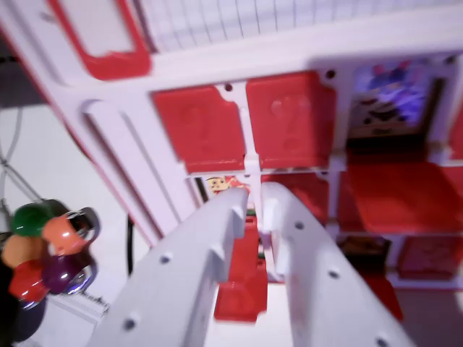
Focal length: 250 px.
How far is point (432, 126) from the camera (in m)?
0.081
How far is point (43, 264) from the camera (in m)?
0.195
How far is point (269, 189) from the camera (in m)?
0.084
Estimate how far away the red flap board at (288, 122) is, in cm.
8.2
